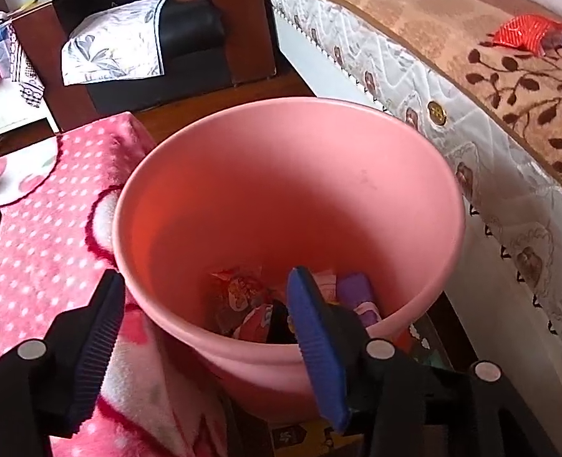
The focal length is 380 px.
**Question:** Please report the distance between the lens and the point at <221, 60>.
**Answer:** 1.290 m

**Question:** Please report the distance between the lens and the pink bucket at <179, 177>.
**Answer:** 0.291 m

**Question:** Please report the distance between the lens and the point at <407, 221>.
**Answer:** 0.299 m

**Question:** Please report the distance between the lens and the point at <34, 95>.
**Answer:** 1.170 m

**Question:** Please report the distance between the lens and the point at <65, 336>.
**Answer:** 0.080 m

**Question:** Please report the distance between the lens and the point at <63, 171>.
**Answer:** 0.335 m

